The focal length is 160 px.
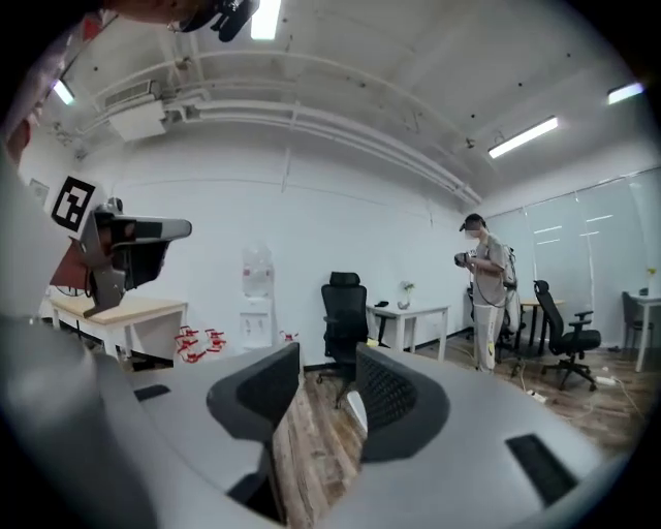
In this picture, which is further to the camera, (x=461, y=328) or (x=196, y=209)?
(x=461, y=328)

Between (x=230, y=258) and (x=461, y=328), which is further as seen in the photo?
(x=461, y=328)

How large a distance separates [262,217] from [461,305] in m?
3.654

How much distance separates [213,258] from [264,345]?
98.7cm

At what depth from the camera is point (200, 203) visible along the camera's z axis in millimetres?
1348

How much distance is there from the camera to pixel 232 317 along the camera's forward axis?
1368 millimetres

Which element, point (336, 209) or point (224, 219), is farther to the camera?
point (336, 209)

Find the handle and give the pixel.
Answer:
(355, 408)

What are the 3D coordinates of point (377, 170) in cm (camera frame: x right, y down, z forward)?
(73.6, -151.7, 216.7)

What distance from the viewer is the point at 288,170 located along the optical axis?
1.705 m

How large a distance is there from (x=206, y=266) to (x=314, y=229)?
1.211 metres

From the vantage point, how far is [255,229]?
152.5 centimetres

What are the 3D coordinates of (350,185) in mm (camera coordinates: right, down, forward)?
(273, -1115, 1963)

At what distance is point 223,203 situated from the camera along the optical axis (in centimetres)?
143.3

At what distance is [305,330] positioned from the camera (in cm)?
158.7

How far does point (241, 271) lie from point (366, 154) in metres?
2.454

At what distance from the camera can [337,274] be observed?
1700 millimetres

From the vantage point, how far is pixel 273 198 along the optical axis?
1.614 meters
